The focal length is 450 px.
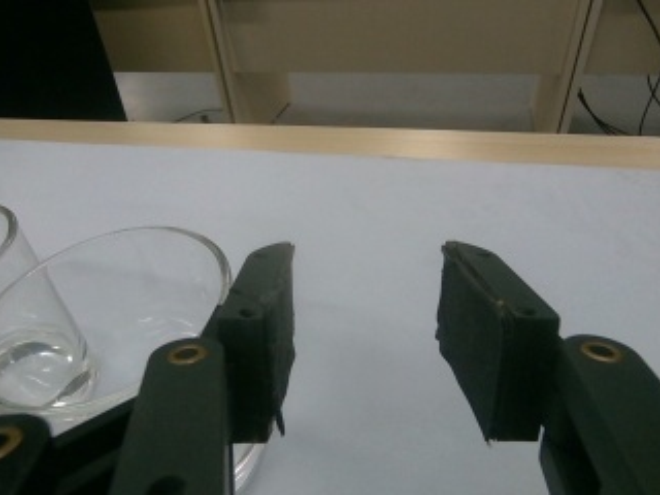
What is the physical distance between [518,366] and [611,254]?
221 mm

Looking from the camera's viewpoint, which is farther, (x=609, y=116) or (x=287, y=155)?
(x=609, y=116)

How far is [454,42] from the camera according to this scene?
4.716 ft

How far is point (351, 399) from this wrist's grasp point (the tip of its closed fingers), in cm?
10.0

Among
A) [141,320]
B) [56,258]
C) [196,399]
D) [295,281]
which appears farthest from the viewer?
[295,281]

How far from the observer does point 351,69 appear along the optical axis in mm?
1571

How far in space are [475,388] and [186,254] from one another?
4.17 inches

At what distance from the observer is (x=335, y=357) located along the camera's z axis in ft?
0.693

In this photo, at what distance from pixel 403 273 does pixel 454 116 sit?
194.8 centimetres

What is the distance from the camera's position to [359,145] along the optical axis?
1.395 ft

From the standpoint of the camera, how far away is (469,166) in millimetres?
343

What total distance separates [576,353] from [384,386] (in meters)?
0.139

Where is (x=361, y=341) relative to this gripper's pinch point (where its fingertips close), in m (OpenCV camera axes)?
(0.007, 0.039, 0.105)

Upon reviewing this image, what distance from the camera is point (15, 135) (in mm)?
520

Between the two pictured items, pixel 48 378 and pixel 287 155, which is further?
pixel 287 155

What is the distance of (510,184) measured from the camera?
31.7 centimetres

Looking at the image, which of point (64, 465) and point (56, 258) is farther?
point (56, 258)

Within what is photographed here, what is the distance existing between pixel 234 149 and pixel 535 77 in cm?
235.6

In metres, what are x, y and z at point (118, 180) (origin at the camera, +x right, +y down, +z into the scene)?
(-0.175, -0.056, 0.370)

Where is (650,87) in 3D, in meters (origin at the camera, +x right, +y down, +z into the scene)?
(1.400, -0.699, 1.950)

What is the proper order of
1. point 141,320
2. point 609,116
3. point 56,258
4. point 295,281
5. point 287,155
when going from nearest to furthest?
point 56,258 < point 141,320 < point 295,281 < point 287,155 < point 609,116

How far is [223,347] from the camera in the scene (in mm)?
72

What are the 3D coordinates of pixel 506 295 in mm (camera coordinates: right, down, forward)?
(29, 8, 75)

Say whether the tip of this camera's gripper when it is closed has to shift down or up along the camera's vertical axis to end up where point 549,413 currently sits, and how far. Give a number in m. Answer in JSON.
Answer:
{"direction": "down", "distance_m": 0.020}

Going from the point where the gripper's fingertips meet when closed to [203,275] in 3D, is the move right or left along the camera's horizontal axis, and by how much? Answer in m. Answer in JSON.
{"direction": "left", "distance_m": 0.051}

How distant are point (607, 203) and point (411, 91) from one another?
7.097 ft

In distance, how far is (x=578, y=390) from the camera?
6.1cm
